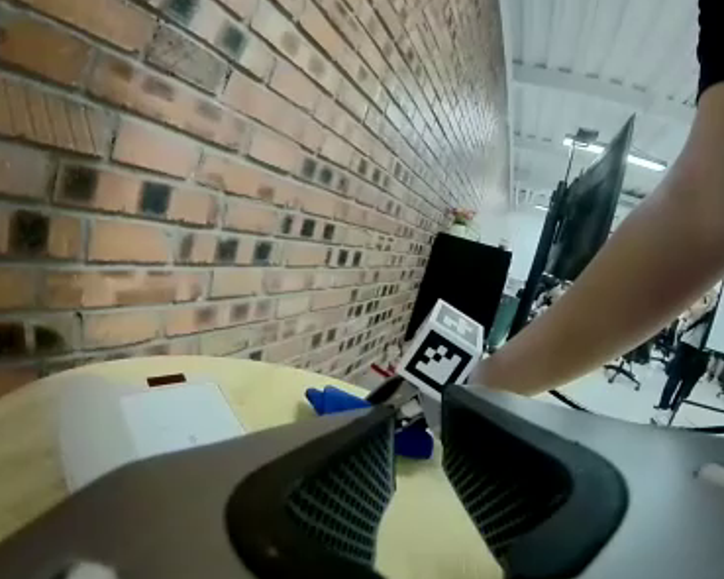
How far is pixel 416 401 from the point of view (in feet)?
1.043

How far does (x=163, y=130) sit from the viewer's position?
0.328 m

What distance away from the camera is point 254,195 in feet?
1.632

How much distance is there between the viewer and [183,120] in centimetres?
34.2

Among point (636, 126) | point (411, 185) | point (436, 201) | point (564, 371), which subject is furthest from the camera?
point (636, 126)

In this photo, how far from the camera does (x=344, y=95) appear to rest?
1.870 feet

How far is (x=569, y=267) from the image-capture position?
1104mm

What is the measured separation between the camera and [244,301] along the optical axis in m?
0.573

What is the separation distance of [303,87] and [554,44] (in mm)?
2663

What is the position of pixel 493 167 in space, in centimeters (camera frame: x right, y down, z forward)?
(125.7, -117.7, 252.0)

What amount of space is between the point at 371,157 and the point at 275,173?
0.336m

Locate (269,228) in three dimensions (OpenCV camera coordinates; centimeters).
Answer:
(-17.9, -11.3, 56.2)

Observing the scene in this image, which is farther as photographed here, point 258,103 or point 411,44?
point 411,44

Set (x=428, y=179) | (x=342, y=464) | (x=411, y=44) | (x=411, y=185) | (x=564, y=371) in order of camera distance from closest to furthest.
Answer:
1. (x=342, y=464)
2. (x=564, y=371)
3. (x=411, y=44)
4. (x=411, y=185)
5. (x=428, y=179)

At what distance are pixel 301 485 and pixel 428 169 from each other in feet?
4.055

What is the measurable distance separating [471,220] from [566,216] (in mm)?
554

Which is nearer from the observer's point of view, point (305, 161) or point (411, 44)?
point (305, 161)

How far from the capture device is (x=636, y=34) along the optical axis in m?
1.091

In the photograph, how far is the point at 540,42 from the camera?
1.696 m

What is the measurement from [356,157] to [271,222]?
0.955 feet

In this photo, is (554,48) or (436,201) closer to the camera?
(436,201)

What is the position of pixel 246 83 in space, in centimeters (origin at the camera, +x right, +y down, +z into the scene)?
(-19.1, -30.7, 38.8)

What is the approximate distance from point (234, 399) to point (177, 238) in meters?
0.240
